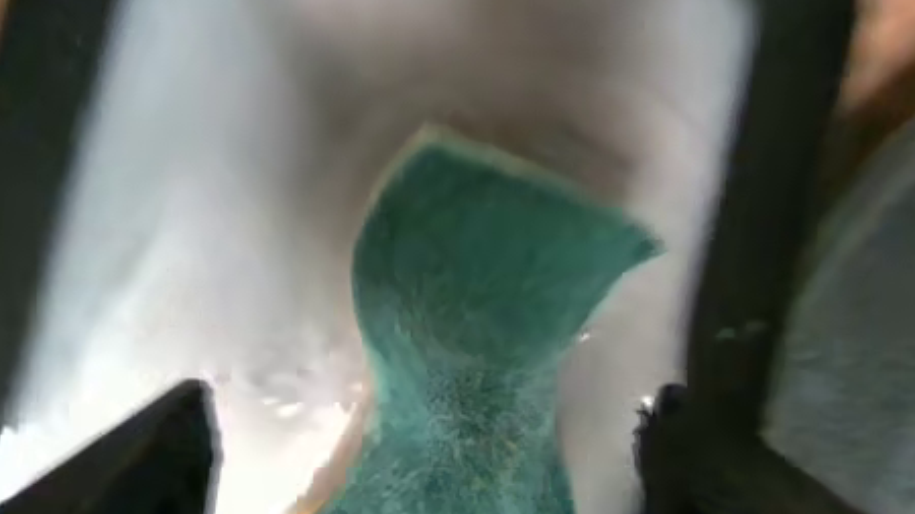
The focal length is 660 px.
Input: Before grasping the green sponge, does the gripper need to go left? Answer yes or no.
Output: No.
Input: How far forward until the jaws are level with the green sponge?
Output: Approximately 0.055 m.
